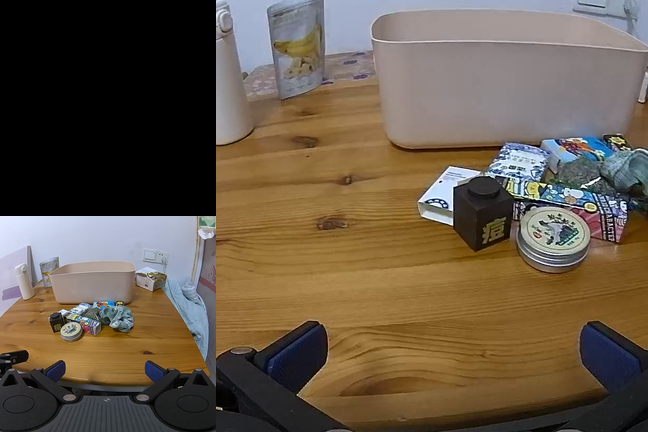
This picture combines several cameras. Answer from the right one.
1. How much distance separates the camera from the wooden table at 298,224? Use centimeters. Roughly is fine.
It's about 31 centimeters away.
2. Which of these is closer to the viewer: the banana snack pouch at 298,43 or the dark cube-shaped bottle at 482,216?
The dark cube-shaped bottle, by the look of it.
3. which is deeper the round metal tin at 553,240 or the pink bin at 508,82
It's the pink bin.
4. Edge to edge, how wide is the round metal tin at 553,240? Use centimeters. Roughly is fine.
My estimate is 5 centimeters.
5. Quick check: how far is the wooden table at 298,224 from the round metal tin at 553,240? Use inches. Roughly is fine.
Best guess: 8 inches.
